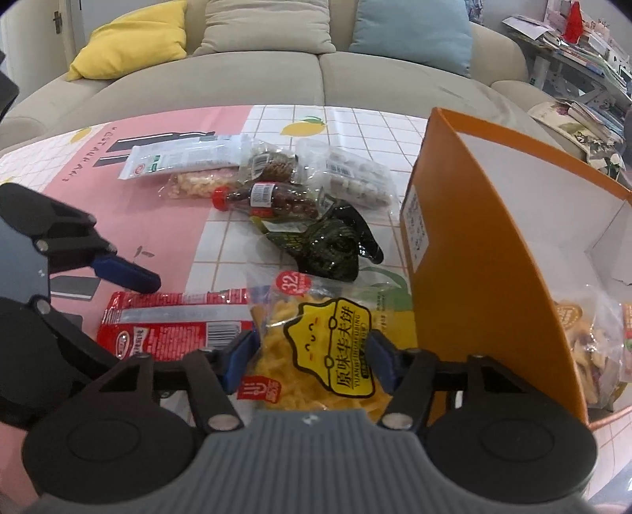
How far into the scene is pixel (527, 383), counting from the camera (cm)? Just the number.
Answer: 7.1
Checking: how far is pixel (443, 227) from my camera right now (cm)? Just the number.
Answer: 16.2
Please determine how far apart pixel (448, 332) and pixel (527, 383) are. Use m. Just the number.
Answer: 0.073
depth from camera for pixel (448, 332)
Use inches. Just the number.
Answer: 5.7
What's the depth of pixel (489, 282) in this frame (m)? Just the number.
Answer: 0.109
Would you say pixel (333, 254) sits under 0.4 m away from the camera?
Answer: yes
